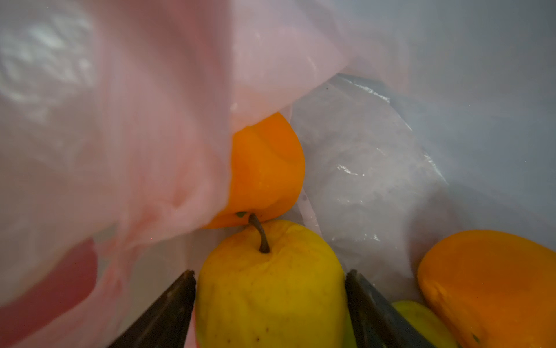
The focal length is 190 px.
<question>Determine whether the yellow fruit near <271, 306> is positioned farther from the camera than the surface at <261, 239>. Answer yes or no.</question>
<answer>no</answer>
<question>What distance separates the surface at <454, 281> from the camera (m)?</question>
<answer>Roughly 0.107 m from the viewpoint.</answer>
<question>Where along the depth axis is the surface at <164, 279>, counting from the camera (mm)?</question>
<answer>It's roughly 137 mm from the lens.</answer>
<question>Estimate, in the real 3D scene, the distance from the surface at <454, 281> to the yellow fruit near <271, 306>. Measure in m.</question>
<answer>The distance is about 0.107 m.</answer>
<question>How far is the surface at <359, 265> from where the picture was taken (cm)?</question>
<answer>Roughly 14.2 cm from the viewpoint.</answer>
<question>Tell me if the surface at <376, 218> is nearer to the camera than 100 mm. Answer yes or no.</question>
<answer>no</answer>
